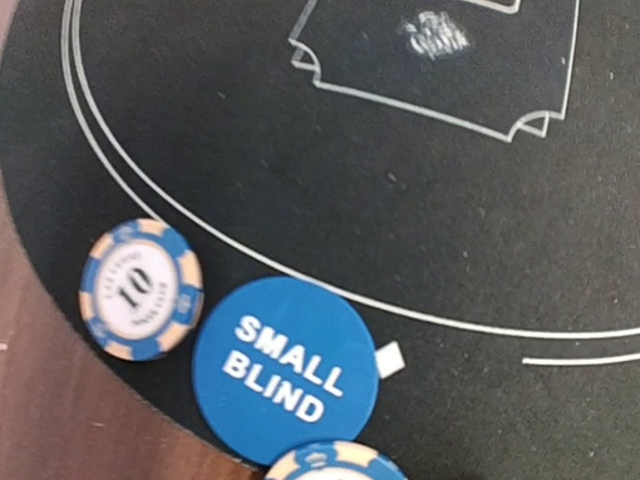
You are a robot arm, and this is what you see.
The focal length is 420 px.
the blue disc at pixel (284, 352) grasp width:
4.9 cm
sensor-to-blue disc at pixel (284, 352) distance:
10.5 cm
